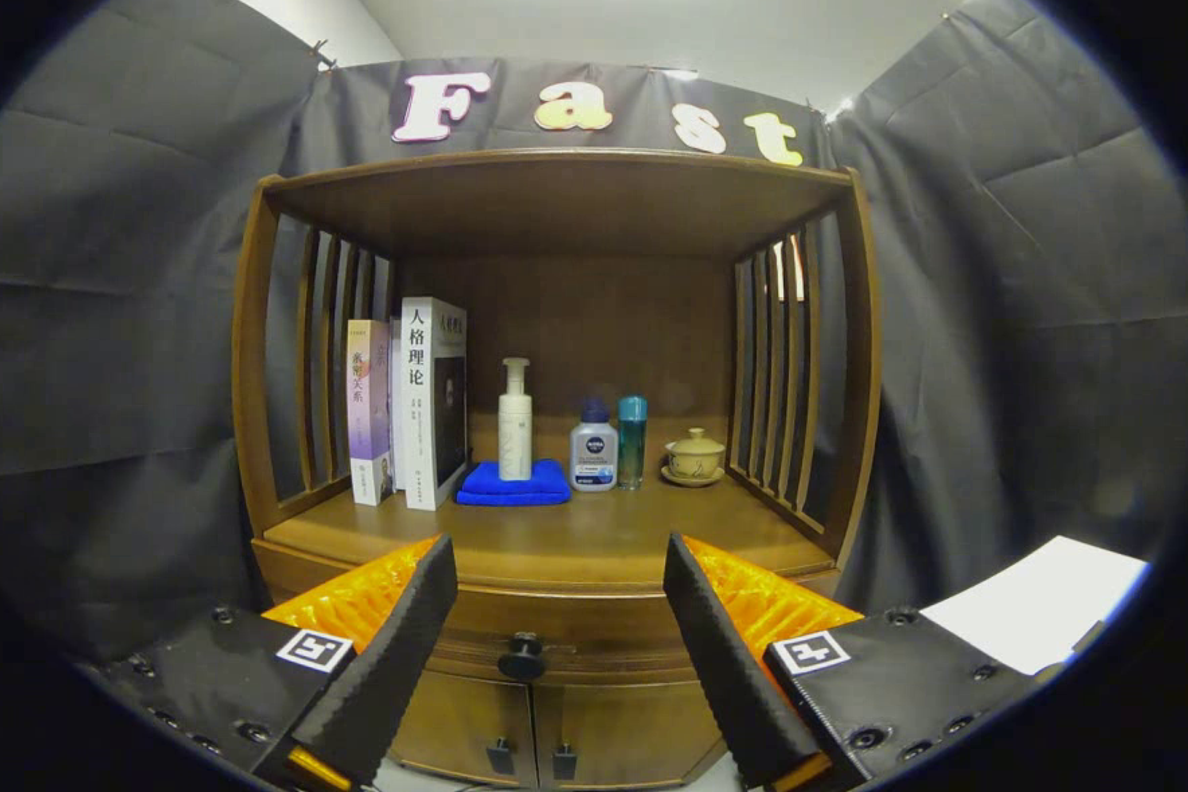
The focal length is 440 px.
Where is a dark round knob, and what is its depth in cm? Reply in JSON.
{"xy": [523, 664], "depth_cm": 25.6}
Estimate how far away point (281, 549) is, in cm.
30.4
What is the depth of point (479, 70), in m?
1.132
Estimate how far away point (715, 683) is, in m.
0.075
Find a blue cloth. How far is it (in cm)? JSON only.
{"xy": [481, 490], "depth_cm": 48.0}
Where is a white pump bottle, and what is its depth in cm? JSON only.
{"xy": [516, 402], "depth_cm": 54.5}
